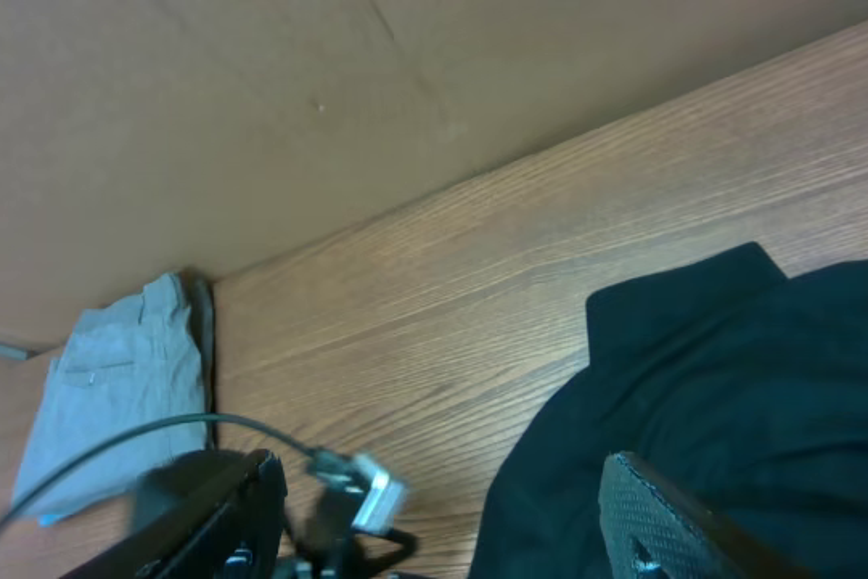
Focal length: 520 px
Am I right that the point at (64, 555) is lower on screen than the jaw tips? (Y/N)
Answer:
Y
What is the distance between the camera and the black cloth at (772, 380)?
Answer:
410 millimeters
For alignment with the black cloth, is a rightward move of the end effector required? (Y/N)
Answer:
Y
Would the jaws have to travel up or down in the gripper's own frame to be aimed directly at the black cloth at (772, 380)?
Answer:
down
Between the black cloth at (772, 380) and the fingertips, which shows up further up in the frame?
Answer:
the black cloth at (772, 380)
